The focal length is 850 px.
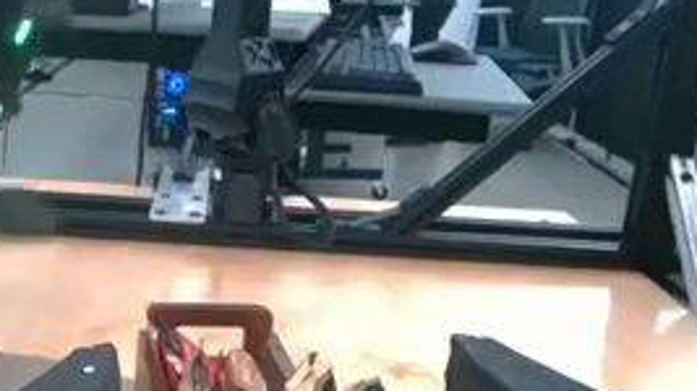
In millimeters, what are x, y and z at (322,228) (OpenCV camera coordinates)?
(-26, 29, 762)

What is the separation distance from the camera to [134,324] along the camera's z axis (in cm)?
57.8

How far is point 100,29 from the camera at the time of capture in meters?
1.216

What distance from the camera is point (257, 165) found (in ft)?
2.472

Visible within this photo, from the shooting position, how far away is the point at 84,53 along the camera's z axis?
1.234 m

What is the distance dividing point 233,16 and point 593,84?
1.015ft

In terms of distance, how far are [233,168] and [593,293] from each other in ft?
1.045

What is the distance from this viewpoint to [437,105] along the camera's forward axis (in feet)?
3.944

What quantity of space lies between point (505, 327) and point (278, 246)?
215 millimetres

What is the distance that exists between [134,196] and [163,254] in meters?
0.133

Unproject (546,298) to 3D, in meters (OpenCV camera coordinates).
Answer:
(0.154, 0.083, 0.713)

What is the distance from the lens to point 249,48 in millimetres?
711

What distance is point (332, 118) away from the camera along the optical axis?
1.184 m

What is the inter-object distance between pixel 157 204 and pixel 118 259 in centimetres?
10.0

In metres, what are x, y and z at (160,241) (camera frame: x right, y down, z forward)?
(-0.169, 0.041, 0.742)

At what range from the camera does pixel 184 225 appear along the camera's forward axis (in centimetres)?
74.0

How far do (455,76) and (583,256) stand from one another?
64.7 centimetres

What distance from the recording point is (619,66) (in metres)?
0.763
